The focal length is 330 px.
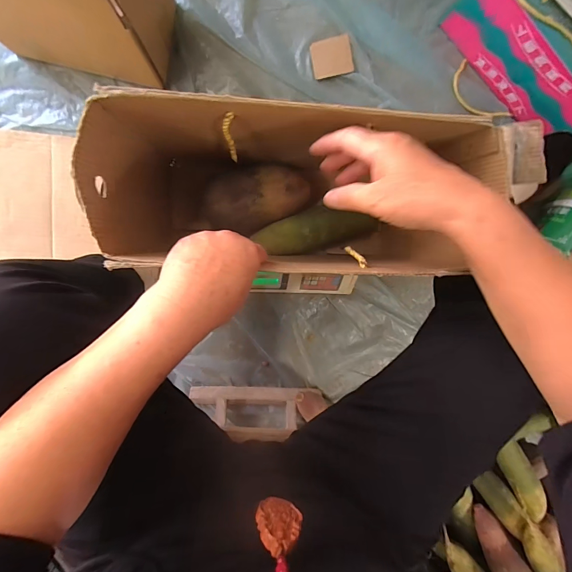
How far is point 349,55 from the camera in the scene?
614mm

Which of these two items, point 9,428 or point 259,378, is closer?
point 9,428

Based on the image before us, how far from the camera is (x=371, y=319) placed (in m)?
0.70

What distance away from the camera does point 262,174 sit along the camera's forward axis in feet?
1.56

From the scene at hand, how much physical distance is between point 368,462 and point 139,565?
0.832ft

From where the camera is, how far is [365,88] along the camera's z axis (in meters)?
0.63

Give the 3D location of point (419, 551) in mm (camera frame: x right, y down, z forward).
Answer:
(146, 291, 367)

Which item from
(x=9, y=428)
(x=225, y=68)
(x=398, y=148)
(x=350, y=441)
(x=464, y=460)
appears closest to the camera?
(x=9, y=428)

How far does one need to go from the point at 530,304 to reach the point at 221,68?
24.64 inches

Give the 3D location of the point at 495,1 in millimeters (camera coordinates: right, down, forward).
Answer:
(334, -454, 534)

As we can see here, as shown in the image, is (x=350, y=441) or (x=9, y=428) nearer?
(x=9, y=428)

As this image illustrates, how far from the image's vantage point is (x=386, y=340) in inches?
27.87

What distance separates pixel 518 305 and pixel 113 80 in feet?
2.33

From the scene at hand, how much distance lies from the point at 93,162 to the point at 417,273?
0.31 metres

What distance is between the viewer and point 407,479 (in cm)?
38.5

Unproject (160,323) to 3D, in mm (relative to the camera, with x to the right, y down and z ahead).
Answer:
(-84, 25, 224)

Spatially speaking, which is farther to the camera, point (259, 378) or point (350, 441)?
point (259, 378)

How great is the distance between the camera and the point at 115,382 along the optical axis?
21.1 cm

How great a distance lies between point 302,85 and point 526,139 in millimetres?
433

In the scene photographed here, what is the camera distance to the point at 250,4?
0.61 metres

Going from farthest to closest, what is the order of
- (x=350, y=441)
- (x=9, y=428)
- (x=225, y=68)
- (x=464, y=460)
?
(x=225, y=68) > (x=350, y=441) > (x=464, y=460) > (x=9, y=428)

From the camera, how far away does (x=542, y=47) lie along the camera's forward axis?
547mm

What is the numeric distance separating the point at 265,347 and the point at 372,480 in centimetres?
34.7
